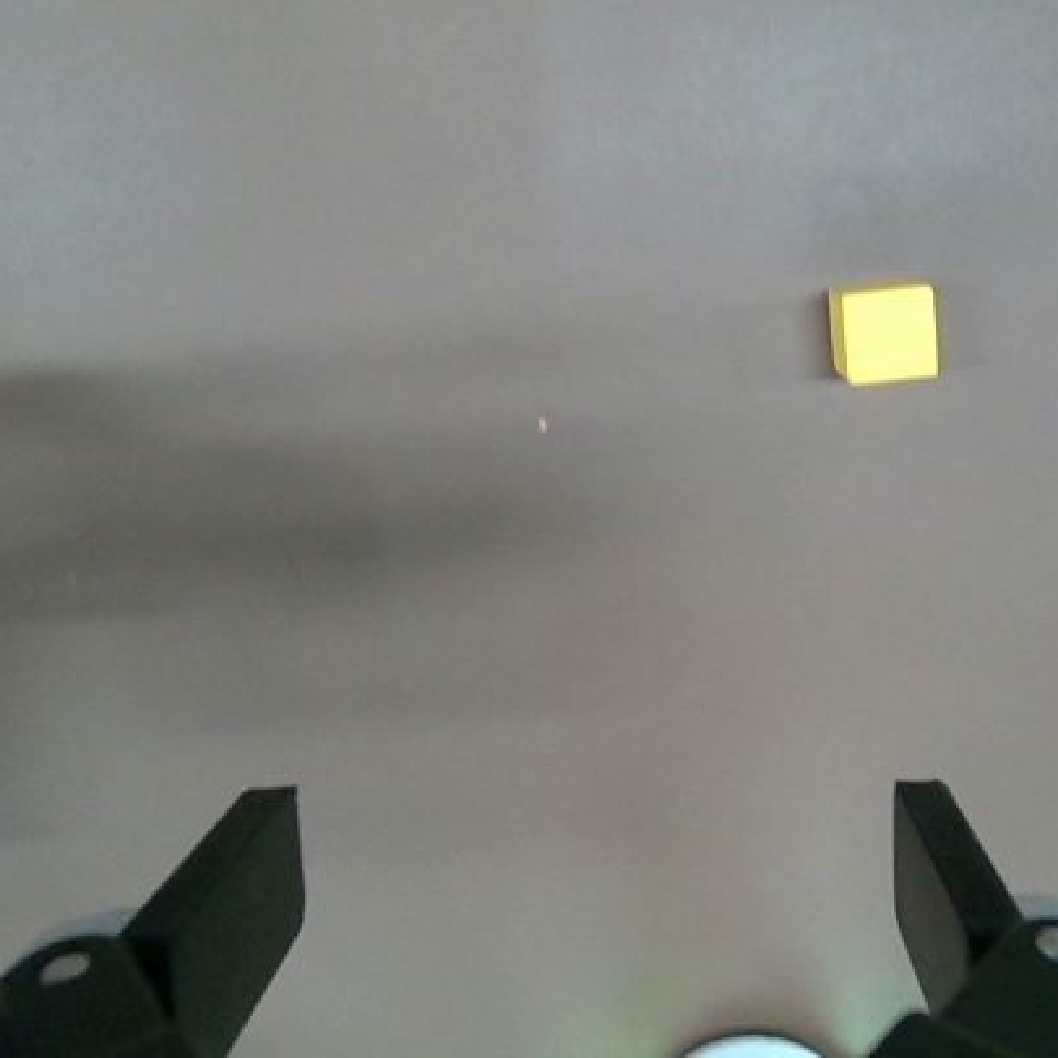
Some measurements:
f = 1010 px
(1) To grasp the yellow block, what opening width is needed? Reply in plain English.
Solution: In reality, the yellow block is 5.8 cm wide.
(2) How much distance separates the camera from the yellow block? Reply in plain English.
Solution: The distance from the camera to the yellow block is 54.7 cm.
